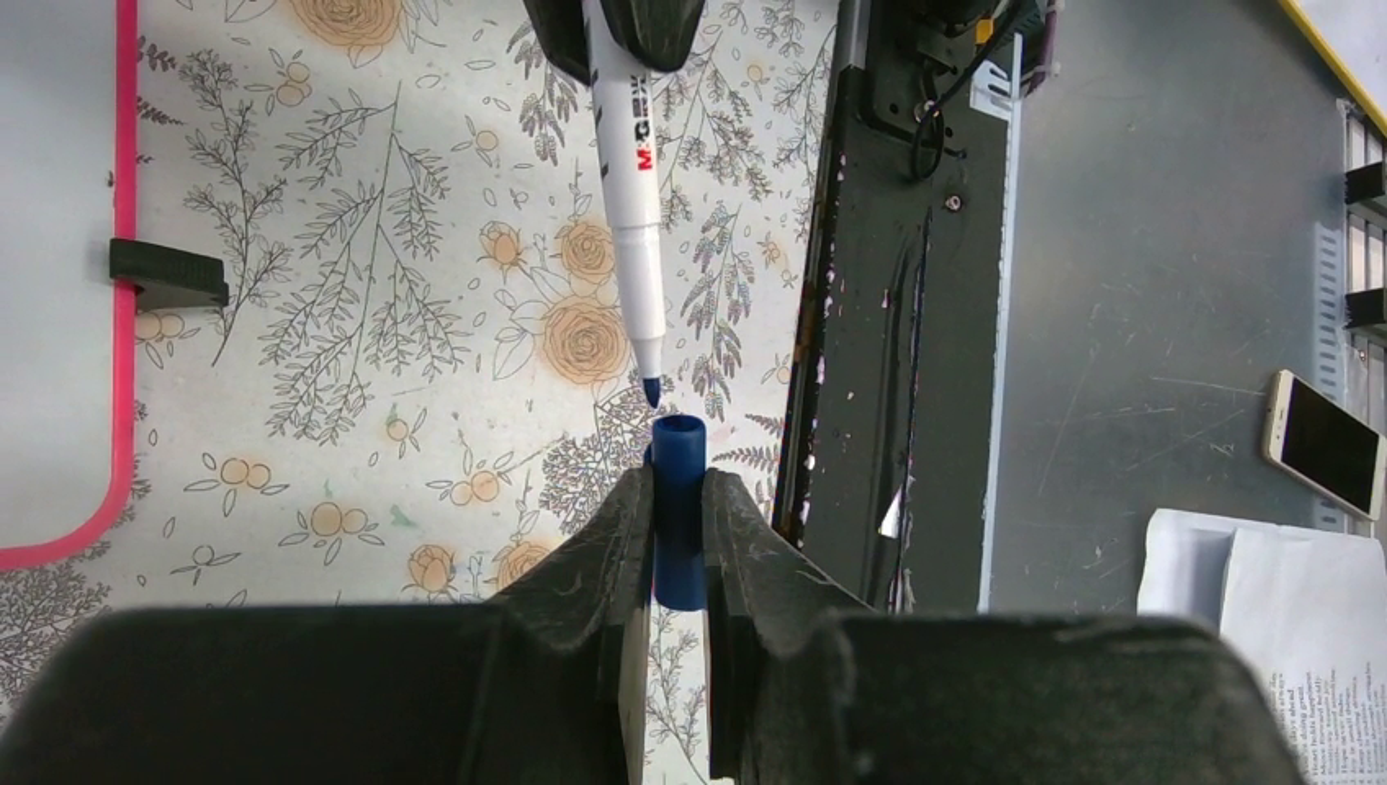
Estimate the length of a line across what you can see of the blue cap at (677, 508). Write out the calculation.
Actual size ≈ 4.0 cm
Edge pixels: (677, 414), (677, 610)
Size in the image = 610 − 414 = 196 px
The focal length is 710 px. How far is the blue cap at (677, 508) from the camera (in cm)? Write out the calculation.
Depth = focal length × actual size ÷ size in the image = 710 × 4.0 ÷ 196 = 14.5 cm
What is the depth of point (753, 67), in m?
0.369
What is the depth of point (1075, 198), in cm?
45.9
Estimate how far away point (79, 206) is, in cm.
21.8
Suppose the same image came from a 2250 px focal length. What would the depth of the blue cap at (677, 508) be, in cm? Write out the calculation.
Depth = focal length × actual size ÷ size in the image = 2250 × 4.0 ÷ 196 = 45.9 cm
